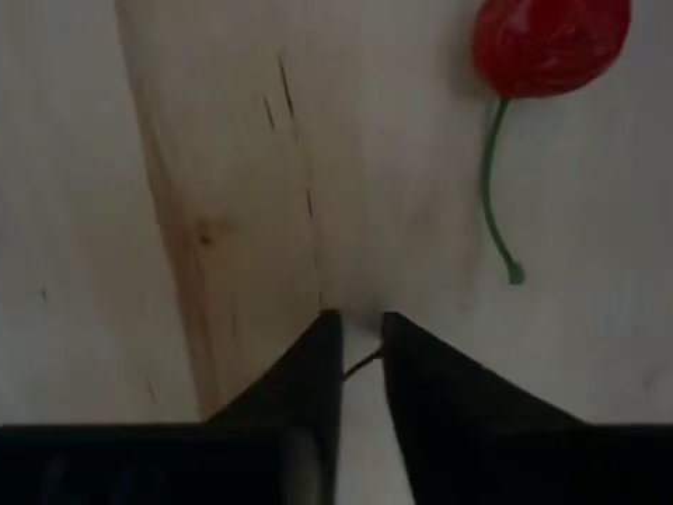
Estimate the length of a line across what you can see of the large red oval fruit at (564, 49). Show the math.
True size ≈ 2.4 cm
Edges: (473, 49), (621, 49)
Size in the image = 621 - 473 = 148 px
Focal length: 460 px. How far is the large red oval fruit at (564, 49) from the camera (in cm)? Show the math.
Depth = focal length * true size / size in the image = 460 * 2.4 / 148 = 7.5 cm
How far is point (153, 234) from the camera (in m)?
0.103
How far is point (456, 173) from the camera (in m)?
0.103
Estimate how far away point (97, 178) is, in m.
0.098
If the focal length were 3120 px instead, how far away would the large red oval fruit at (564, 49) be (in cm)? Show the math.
Depth = focal length * true size / size in the image = 3120 * 2.4 / 148 = 50.6 cm
